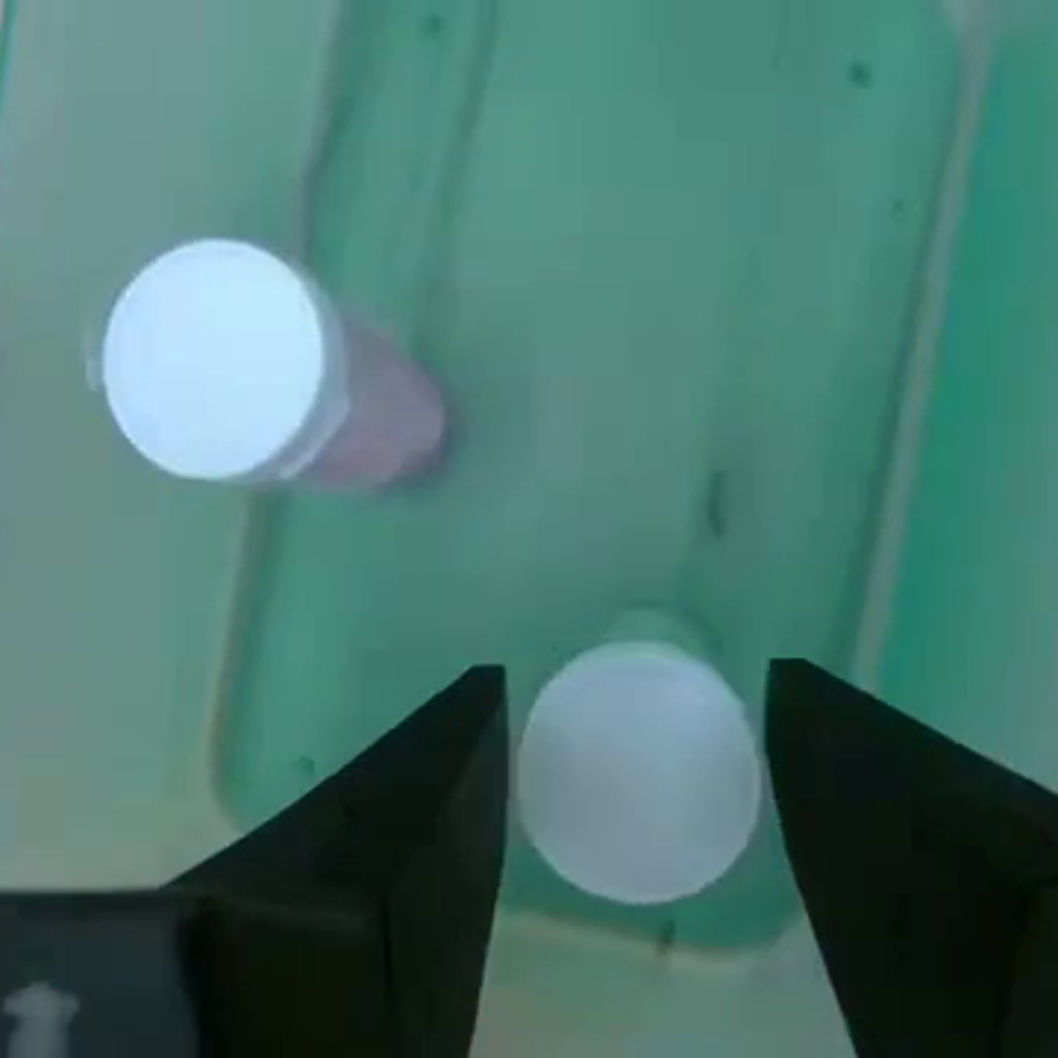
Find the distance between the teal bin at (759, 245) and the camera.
0.159 m
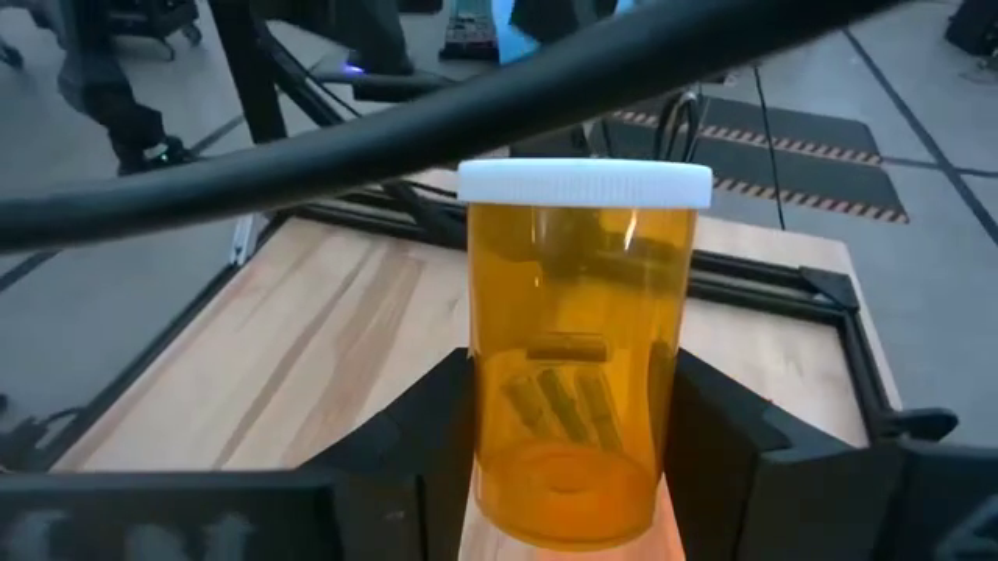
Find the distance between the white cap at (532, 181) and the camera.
0.081 m
